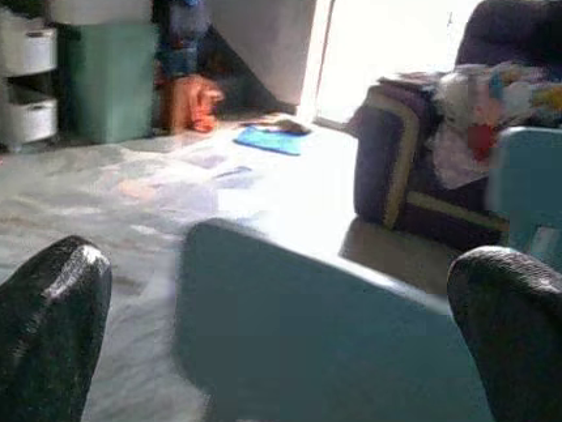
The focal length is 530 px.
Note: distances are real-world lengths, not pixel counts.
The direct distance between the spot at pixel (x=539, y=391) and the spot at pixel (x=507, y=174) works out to 43.2 in.
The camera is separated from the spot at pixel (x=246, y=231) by 21.1 in.
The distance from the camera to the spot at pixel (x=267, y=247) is 20.5 in.
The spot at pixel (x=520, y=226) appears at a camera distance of 44.6 in.
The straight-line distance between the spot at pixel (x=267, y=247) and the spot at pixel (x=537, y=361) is 17.5 in.
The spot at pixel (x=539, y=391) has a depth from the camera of 3.1 in.
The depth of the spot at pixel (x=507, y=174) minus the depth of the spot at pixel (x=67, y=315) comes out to 40.0 in.
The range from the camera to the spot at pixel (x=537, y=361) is 3.1 in.
